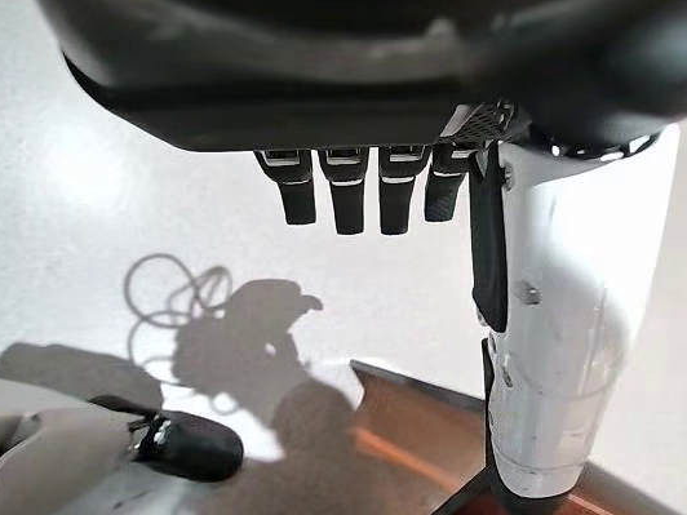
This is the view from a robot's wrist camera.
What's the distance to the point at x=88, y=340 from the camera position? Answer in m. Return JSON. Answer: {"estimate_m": 0.468}
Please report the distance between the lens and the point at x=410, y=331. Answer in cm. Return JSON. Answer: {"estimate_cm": 59.3}
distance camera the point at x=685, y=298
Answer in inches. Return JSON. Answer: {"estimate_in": 31.1}
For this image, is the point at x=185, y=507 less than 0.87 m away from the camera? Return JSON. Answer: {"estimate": true}
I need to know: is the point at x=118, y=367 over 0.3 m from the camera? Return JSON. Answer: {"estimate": true}
